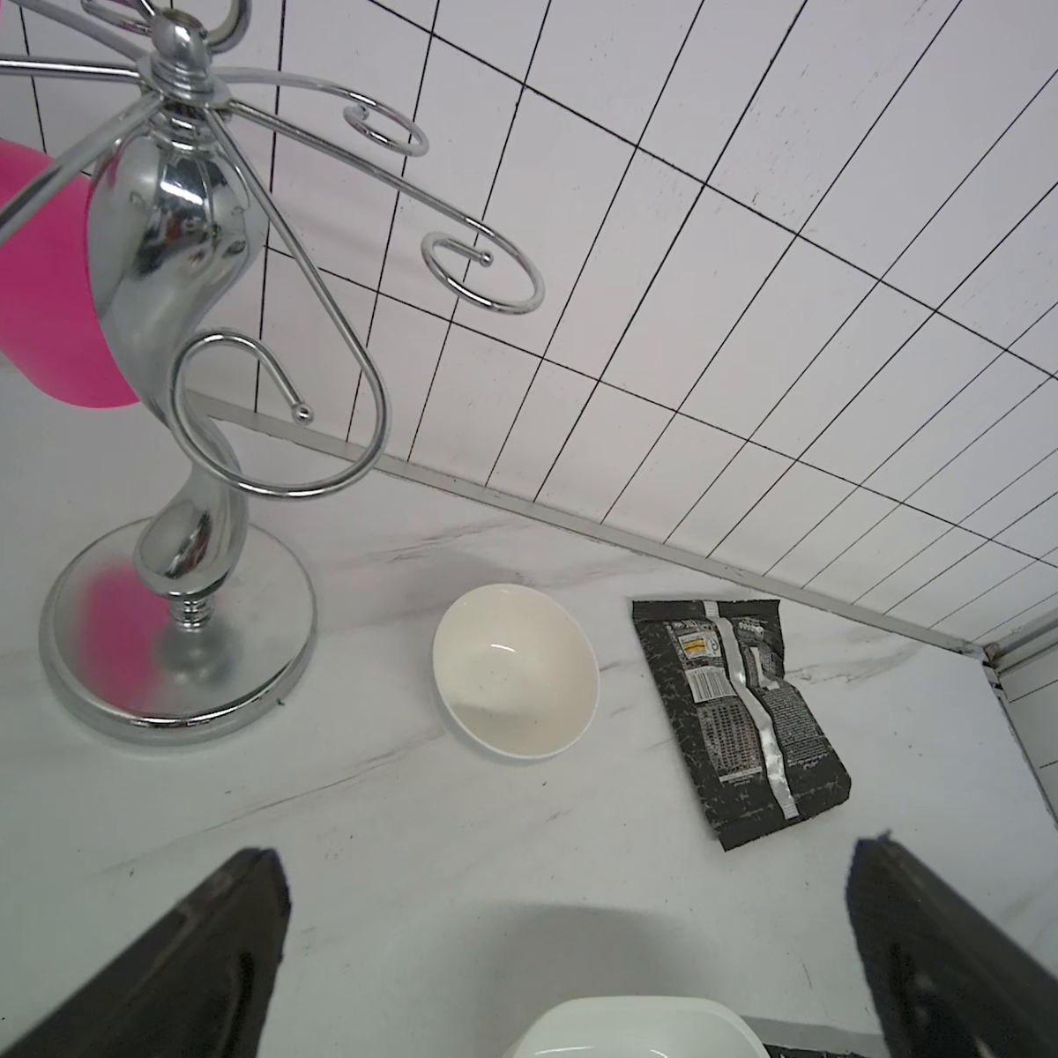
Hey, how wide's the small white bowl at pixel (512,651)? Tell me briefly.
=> I'd estimate 10.9cm.
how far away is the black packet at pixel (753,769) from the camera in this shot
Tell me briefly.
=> It's roughly 49.1cm from the lens.
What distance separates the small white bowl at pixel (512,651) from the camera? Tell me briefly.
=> That's 44.6cm.
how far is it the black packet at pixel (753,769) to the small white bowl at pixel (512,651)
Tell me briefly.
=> Around 22.3cm, point to point.
